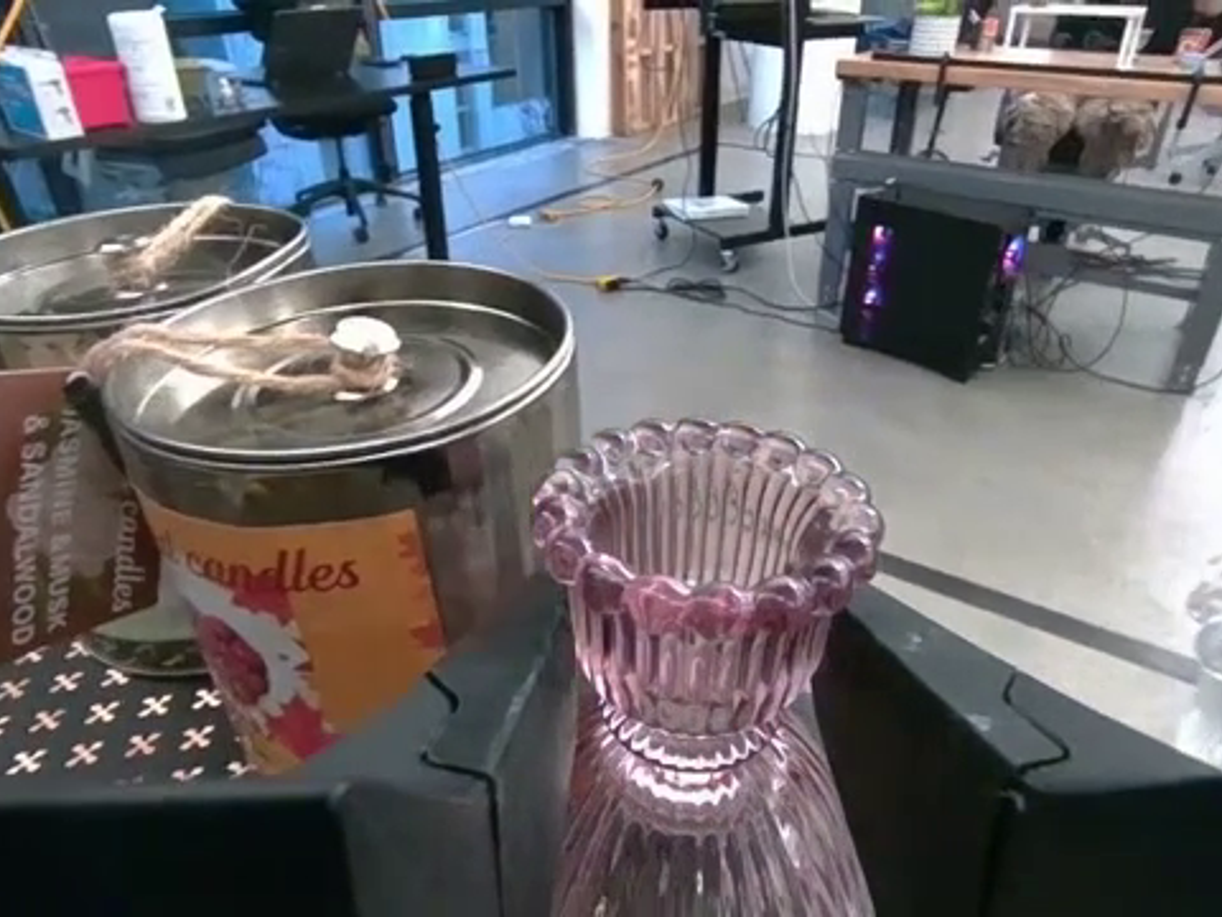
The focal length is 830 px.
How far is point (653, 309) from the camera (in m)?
2.877
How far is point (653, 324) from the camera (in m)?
2.760
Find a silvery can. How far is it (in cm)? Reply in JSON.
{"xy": [337, 505], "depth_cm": 11.0}
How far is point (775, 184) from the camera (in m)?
3.140
